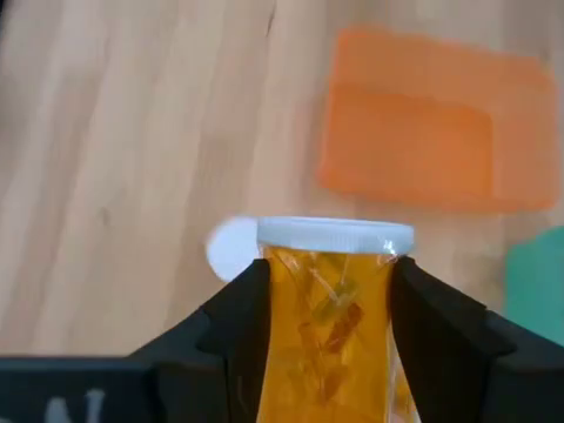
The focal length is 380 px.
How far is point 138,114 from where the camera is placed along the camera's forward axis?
0.321 meters

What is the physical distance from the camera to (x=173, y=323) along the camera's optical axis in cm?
28.3

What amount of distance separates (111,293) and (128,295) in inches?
0.50

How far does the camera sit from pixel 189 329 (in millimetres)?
65

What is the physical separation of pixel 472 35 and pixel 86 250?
406mm

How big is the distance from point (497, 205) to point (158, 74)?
0.327 metres

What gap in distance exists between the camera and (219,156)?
0.317 meters

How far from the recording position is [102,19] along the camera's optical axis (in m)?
0.333

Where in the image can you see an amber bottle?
[329, 317]

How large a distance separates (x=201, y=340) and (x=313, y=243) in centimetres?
3.7

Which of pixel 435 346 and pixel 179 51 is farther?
pixel 179 51

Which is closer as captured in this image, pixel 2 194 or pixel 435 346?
pixel 435 346

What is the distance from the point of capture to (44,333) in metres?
0.271

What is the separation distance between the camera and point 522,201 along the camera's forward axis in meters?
0.343

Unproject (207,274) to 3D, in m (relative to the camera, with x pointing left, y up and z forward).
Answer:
(0.057, -0.048, 0.293)

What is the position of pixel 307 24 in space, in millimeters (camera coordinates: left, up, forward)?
(-24, 177, 355)

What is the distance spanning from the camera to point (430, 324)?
7.5 centimetres

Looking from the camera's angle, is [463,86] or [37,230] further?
[463,86]
